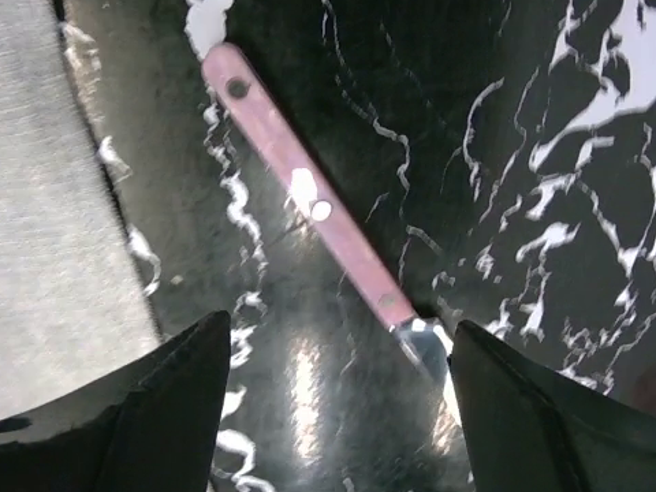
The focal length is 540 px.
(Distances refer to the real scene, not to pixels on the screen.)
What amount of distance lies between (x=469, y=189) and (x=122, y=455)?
0.14 meters

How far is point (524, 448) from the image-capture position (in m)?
0.09

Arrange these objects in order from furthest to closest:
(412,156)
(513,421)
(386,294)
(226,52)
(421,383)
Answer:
(421,383) > (386,294) > (412,156) > (226,52) > (513,421)

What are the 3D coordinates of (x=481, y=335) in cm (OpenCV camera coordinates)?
(3.6, 2.1, 12.4)

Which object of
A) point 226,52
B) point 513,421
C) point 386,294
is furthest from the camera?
point 386,294

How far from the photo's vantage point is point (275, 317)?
8.22 inches

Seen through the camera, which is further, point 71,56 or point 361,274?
point 361,274

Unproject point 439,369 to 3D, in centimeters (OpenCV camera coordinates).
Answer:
(4.8, 5.4, 23.0)

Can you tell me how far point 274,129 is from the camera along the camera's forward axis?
16.0 cm

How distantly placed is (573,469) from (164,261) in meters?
0.15

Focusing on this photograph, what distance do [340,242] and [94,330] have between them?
0.333 ft

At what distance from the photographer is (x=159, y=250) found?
18.9 cm

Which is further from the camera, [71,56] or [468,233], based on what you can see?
[468,233]

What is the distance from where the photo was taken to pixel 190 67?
15.6 cm

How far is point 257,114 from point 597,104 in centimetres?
10.7

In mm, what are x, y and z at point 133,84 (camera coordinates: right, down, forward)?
(-57, -47, 157)

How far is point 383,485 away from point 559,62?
0.719ft

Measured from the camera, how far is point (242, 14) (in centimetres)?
14.9

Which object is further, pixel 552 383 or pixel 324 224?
pixel 324 224

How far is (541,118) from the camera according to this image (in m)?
0.17

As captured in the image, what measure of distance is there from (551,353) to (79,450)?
207mm

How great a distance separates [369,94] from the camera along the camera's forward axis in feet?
0.53

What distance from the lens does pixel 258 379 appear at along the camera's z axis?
0.23 m
